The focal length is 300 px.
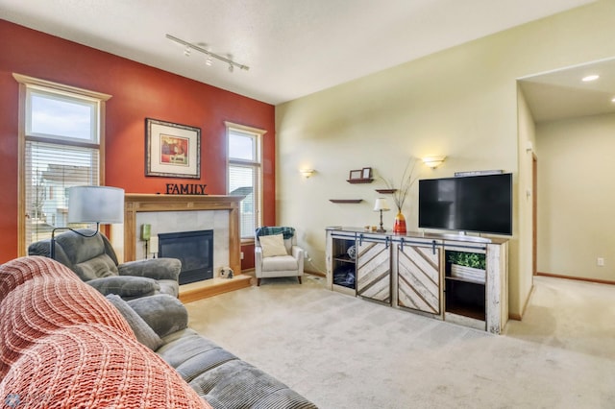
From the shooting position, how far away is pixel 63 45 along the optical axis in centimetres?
346

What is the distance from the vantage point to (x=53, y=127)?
11.4ft

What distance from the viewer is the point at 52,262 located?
1.30 meters

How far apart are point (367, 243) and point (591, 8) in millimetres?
3247

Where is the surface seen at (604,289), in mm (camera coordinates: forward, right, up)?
(4227, 4247, -1214)

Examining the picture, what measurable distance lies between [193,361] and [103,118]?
358 centimetres

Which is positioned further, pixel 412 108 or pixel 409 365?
pixel 412 108

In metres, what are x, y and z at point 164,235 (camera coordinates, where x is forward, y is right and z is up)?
(4.13, -1.99, -0.44)

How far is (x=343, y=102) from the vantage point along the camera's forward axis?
16.0ft

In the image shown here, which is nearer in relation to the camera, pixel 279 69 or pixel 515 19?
pixel 515 19

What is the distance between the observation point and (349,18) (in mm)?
3078

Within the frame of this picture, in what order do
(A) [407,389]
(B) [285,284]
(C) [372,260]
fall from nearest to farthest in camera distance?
(A) [407,389] < (C) [372,260] < (B) [285,284]

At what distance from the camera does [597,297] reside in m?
3.91

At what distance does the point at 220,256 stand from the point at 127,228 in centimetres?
140

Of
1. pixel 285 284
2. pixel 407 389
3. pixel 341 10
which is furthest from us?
pixel 285 284

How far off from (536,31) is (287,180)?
13.3ft

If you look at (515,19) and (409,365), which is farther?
(515,19)

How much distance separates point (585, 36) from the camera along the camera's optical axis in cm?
283

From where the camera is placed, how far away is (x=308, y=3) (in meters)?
2.85

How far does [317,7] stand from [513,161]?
8.62 ft

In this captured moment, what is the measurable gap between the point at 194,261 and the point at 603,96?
19.2ft

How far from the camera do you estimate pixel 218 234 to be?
4.68 m

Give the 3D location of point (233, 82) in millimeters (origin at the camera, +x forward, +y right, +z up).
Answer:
(4766, -1184, 1973)
